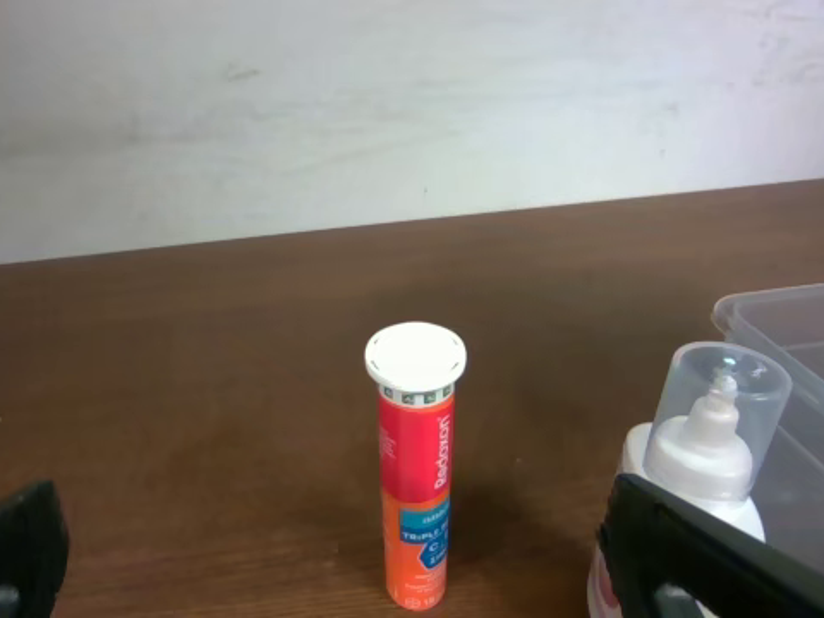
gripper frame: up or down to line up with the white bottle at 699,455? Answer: The gripper should go down.
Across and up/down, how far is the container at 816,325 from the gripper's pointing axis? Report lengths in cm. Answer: Shift 23.0 cm right and 5.2 cm down.
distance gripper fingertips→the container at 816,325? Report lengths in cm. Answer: Roughly 28.9 cm.
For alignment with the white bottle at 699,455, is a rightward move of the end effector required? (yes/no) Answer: Yes.
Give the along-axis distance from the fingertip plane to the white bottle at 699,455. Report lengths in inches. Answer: 3.0 in in the pointing direction.
